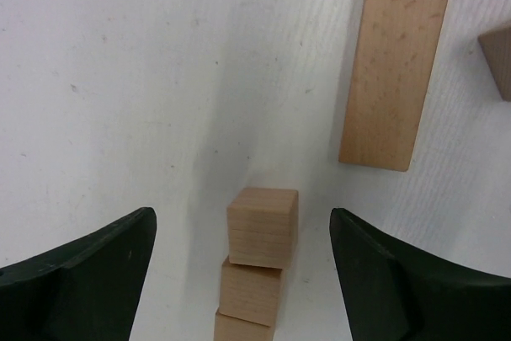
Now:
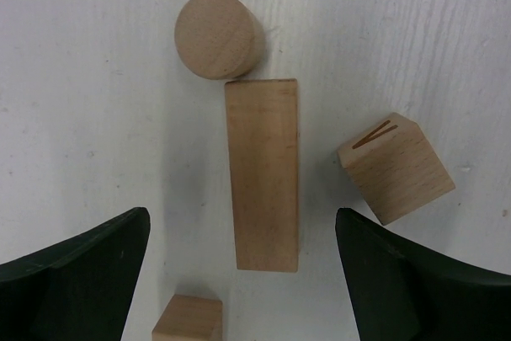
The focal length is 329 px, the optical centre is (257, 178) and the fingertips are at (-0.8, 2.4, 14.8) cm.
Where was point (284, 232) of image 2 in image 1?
[403, 120]
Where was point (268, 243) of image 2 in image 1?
[382, 132]
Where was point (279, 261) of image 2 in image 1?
[390, 156]
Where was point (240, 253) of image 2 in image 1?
[347, 141]
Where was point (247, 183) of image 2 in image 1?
[373, 58]
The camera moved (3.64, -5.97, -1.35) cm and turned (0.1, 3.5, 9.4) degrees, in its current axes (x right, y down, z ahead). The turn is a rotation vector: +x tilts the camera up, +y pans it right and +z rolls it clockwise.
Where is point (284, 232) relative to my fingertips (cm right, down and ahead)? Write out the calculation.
Same point in image 1: (403, 120)
Lens distortion: small
Without the rotation = (403, 120) rotated by (-0.1, -3.5, -9.4) degrees = (369, 101)
Disparity in y = 101 - 232 = -131 px
Pixels from centre = 101 - 178 = -77 px
Depth = (focal length * move down - pixels from centre * move ahead) / disparity = (329 * (-5.97) - (-77) * (-1.35)) / (-131) = (-1964.13 - 103.95) / (-131) = -2068.08 / (-131) = 15.8 cm
Right of the camera = (x - centre x) * depth / focal length = (284 - 257) * 15.8 / 329 = 1.3 cm
Down from the camera = (y - centre y) * depth / focal length = (232 - 178) * 15.8 / 329 = 2.6 cm
From the fingertips = (right, down, depth) - fingertips = (1.3, 2.6, 15.8) - (-0.8, 2.4, 14.8) = (2.1, 0.2, 1.0) cm
Is that point where the fingertips would close? maybe
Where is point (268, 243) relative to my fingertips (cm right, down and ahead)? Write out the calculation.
Same point in image 1: (382, 132)
Lens distortion: small
Without the rotation = (382, 132) rotated by (-0.1, -3.5, -9.4) degrees = (351, 116)
Disparity in y = 116 - 243 = -127 px
Pixels from centre = 116 - 178 = -62 px
Depth = (focal length * move down - pixels from centre * move ahead) / disparity = (329 * (-5.97) - (-62) * (-1.35)) / (-127) = (-1964.13 - 83.7) / (-127) = -2047.83 / (-127) = 16.1 cm
Right of the camera = (x - centre x) * depth / focal length = (268 - 257) * 16.1 / 329 = 0.5 cm
Down from the camera = (y - centre y) * depth / focal length = (243 - 178) * 16.1 / 329 = 3.2 cm
From the fingertips = (right, down, depth) - fingertips = (0.5, 3.2, 16.1) - (-0.8, 2.4, 14.8) = (1.3, 0.8, 1.3) cm
Is that point where the fingertips would close? maybe
